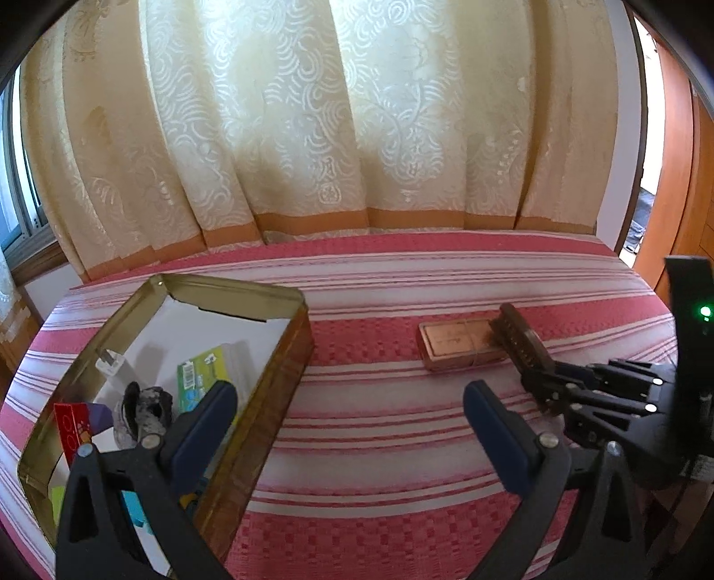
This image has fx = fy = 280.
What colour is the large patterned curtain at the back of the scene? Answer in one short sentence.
The curtain is cream.
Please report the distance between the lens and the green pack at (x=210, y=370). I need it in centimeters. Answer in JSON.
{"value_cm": 17.2}
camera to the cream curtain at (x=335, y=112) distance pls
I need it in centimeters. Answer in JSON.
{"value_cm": 25.6}
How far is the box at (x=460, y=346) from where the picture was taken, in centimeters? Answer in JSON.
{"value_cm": 20.1}
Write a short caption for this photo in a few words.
Robot grippers over a striped cloth
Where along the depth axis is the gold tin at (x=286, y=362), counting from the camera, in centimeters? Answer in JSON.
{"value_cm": 17.6}
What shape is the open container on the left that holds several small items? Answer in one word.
Rectangular
